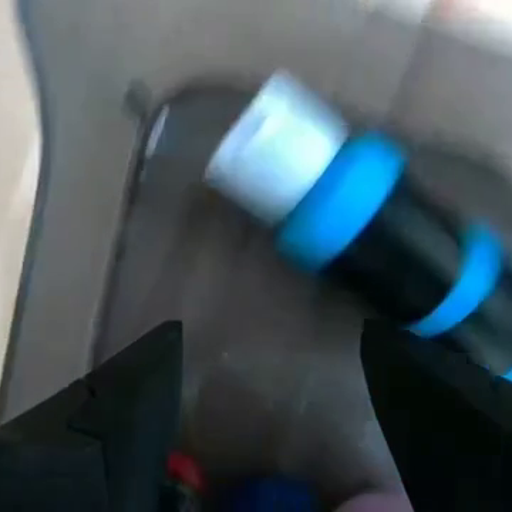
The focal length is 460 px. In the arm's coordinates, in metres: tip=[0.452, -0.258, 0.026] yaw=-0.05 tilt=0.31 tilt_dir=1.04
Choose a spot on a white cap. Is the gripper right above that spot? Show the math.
White cap: at (278, 148)
Spot straight below the gripper: (259, 310)
Error right in the picture ≈ -0.002 m
Error up in the picture ≈ 0.042 m
Picture right, in the arm's axes = (cos(yaw), sin(yaw)) = (cos(-0.05), sin(-0.05)) = (0.999, -0.050)
Picture up, in the arm's axes = (-sin(yaw), cos(yaw)) = (0.050, 0.999)
Move = error right * picture right + error up * picture up = -0.002 * (0.999, -0.050) + 0.042 * (0.050, 0.999) = (0.000, 0.042) m
Target = tip + move = (0.452, -0.258) + (0.000, 0.042) = (0.452, -0.216) m
Distance to move = sqrt(0.000^2 + 0.042^2) = 0.042 m
Lined up (within 0.02 m)? 0.042 >= 0.02, so no
